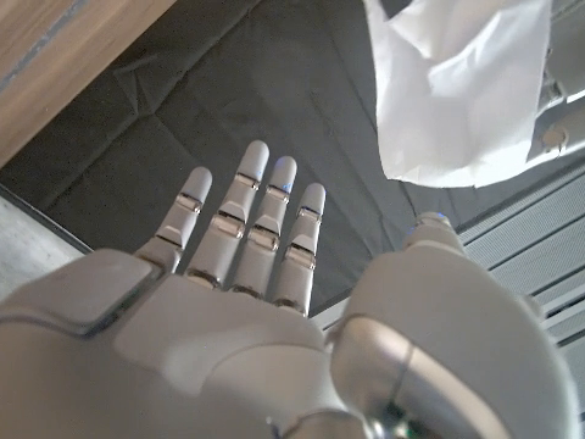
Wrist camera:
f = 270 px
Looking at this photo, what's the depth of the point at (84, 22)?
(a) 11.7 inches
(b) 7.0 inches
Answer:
(a)
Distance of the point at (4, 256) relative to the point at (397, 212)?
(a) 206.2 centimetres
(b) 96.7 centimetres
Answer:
(b)
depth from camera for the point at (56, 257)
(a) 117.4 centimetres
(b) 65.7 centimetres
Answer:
(b)
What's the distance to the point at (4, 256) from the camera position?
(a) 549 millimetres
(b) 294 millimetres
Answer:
(a)
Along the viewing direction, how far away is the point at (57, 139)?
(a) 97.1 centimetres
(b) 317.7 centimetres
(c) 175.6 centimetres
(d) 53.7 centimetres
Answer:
(d)
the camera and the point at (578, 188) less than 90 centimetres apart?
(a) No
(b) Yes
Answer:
(a)
